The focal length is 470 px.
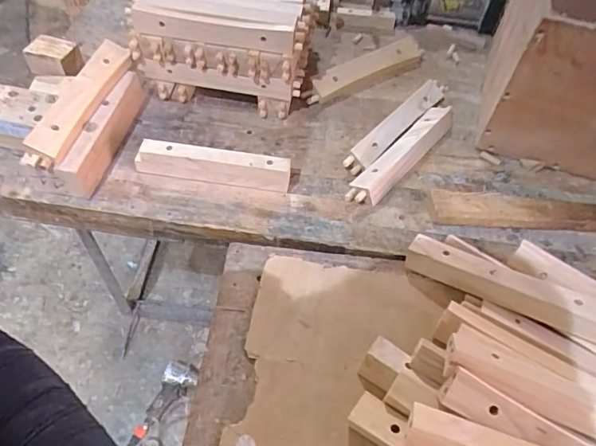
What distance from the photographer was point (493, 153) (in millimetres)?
774

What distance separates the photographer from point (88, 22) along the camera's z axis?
0.913m

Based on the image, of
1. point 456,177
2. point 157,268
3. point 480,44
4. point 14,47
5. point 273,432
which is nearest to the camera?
point 273,432

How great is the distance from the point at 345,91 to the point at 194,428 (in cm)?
60.7

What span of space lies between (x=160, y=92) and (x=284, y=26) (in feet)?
0.840

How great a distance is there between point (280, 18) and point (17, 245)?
122.3 centimetres

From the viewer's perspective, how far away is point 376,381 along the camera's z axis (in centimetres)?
52.4

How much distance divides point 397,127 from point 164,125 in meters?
0.385

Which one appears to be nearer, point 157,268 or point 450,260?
point 450,260

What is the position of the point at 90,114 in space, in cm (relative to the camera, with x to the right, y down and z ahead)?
(-31.6, -16.6, 71.2)

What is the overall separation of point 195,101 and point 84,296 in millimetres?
890

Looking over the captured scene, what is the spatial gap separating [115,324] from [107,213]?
31.51 inches

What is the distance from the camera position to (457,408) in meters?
0.464

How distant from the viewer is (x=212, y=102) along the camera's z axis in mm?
808

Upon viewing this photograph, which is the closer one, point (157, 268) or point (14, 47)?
point (157, 268)

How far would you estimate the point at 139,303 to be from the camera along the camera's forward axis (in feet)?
4.573

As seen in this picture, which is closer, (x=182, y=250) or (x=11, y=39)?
(x=182, y=250)

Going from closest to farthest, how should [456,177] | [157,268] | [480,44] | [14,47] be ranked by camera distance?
[456,177]
[480,44]
[157,268]
[14,47]

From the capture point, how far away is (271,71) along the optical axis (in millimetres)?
735

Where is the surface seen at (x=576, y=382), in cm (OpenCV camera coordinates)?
(30.4, 17.4, 51.0)

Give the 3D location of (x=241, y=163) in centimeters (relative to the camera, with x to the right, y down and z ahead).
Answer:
(-8.2, -8.6, 67.6)

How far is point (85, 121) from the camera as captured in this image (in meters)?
0.700

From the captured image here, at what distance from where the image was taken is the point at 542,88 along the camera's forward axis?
2.186 feet
